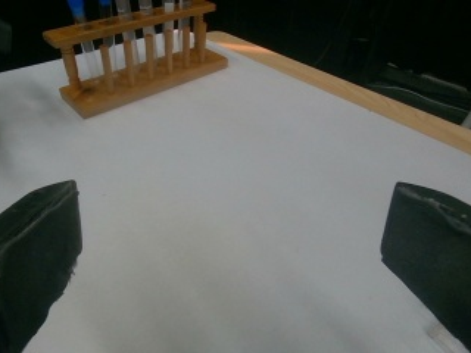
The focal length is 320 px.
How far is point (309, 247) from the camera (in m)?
0.249
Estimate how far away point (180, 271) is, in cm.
23.3
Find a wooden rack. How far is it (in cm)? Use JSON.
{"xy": [96, 94], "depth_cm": 40.1}
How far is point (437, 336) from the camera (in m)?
0.199
